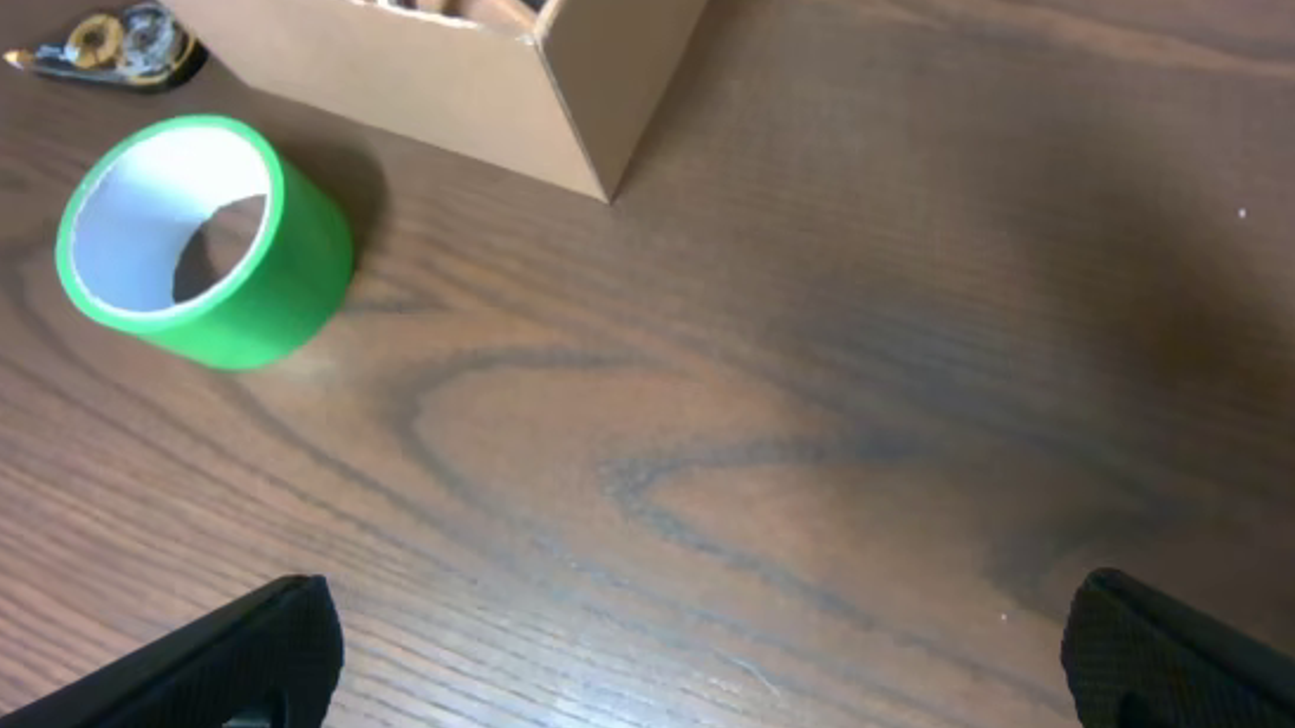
Taking the box located at x=532, y=98 as the reference point, is the green roll to the right or to the left in the picture?

left

Is the green roll too big across to fit between gripper fingers set to 0.2 m?

No

